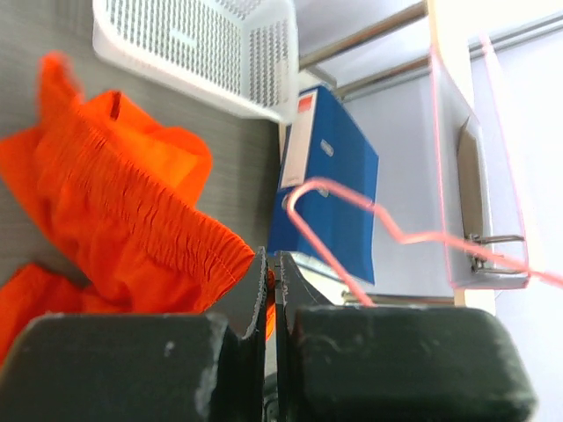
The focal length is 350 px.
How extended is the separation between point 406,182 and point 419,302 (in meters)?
0.371

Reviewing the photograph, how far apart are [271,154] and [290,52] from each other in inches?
7.72

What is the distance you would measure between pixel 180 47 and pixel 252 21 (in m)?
0.184

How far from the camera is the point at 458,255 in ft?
1.324

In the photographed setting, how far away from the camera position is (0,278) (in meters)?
0.353

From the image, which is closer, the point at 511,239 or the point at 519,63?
the point at 511,239

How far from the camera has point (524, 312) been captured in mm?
722

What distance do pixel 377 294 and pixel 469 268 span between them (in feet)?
1.003

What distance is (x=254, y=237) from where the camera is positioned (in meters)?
0.649

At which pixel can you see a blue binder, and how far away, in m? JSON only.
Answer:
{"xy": [330, 176], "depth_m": 0.617}

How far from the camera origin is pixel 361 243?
70.9 centimetres

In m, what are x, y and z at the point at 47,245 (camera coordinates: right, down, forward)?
(-0.267, 0.037, 0.387)

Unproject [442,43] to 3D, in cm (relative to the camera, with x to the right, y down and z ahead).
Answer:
(21.9, -23.1, 46.6)

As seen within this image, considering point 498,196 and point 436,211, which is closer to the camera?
point 498,196

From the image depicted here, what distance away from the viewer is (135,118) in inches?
18.28

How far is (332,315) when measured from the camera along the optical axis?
3.4cm

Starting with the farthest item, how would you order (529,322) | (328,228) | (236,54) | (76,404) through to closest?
(529,322)
(236,54)
(328,228)
(76,404)

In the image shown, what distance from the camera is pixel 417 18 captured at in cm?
52.6

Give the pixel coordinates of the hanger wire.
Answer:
(331, 258)
